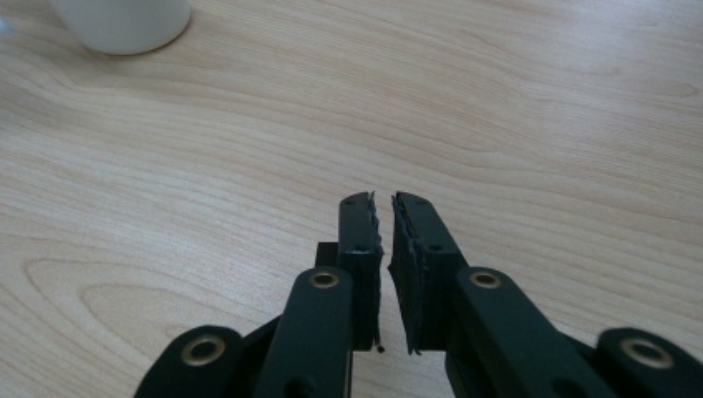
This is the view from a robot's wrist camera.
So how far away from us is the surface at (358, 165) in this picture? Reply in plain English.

Maybe 17.3 centimeters.

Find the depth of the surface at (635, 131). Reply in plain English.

18.8 centimeters or so.

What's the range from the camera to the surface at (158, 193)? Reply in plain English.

The camera is 16.2 centimeters from the surface at (158, 193).

